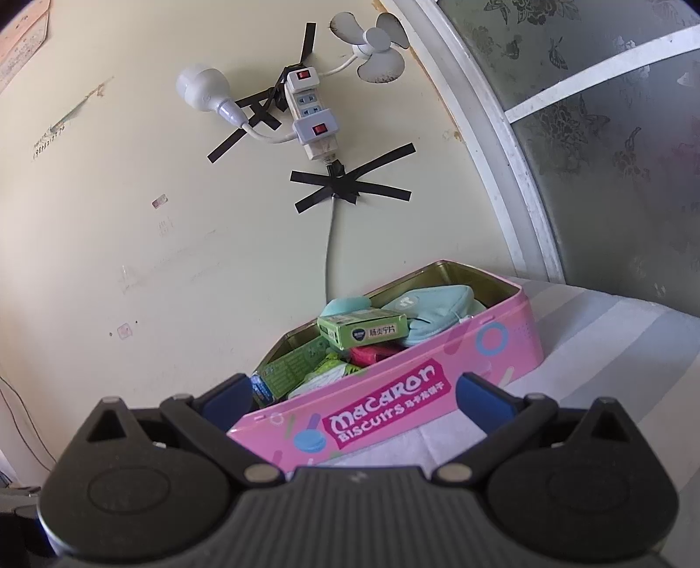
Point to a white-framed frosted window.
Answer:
(613, 153)

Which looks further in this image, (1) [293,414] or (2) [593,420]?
(1) [293,414]

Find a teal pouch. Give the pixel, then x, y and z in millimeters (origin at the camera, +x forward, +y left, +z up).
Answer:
[437, 315], at (339, -83, -15)

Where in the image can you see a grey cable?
(327, 248)

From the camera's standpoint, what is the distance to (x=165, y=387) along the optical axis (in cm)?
55.4

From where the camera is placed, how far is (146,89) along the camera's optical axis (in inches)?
17.32

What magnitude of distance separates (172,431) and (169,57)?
0.721m

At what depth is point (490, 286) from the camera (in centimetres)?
33.9

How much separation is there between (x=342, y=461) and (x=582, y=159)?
49.5 cm

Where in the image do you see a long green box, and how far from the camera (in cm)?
(362, 329), 34.9 cm

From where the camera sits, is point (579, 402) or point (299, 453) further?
point (299, 453)

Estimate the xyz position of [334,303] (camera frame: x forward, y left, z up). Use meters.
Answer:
(0.524, 0.040, -0.003)

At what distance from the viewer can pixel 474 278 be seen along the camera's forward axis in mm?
402

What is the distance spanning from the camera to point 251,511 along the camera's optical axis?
44 millimetres

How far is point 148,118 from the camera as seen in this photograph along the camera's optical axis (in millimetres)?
456

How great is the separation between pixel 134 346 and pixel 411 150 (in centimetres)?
65.2

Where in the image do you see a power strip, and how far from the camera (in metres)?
(310, 114), 0.470 metres

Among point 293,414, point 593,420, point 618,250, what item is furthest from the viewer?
point 618,250

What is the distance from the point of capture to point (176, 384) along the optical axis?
55.6cm

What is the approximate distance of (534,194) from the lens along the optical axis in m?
0.496

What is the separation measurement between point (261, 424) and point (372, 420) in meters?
0.098

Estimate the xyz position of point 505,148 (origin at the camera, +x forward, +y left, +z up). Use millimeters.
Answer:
(502, -265, 278)

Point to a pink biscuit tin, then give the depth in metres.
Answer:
(393, 419), 0.262 metres
